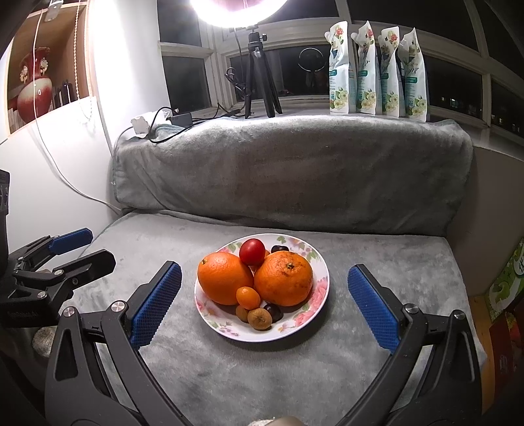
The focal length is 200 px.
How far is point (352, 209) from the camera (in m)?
0.32
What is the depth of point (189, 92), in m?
0.90
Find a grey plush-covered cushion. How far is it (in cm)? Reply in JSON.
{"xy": [229, 377], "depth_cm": 16.0}
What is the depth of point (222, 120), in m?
0.34
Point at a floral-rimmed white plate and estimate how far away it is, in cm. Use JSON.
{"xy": [319, 295], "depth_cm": 22.1}
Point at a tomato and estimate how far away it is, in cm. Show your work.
Pixel: (252, 251)
Endpoints: (243, 263), (263, 243)
Apparent span = √((263 − 243)² + (263 − 243)²) = 28 px
Real span ≈ 3.5 cm
Distance = focal length × real span / apparent span = 200 × 3.5 / 28 = 25.0 cm
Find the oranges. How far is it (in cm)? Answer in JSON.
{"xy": [224, 282], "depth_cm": 21.6}
